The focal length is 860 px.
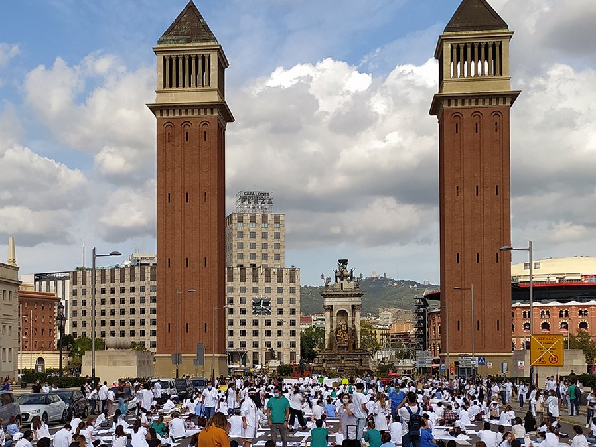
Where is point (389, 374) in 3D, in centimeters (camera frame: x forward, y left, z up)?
(6931, -733, -1219)

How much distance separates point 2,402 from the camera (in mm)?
29862

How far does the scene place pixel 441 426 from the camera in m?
31.7

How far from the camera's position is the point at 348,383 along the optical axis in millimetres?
49843

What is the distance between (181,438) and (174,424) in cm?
51

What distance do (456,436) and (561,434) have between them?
3498mm

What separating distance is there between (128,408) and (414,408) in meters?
15.2

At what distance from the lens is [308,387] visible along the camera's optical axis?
43.4 m

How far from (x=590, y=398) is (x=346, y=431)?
20.0 m

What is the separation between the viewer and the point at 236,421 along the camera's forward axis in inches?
996

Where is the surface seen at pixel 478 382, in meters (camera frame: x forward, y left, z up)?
(60.30, -12.48, -11.10)

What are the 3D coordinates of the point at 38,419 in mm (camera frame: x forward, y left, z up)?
(19773, 6153, -4644)

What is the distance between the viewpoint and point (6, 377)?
236 feet

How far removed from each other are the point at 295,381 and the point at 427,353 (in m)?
13.1

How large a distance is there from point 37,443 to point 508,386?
1526 inches

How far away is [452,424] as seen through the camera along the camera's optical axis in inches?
1232

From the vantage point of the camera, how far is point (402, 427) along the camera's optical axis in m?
22.5

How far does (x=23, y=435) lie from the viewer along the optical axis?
20.0 meters
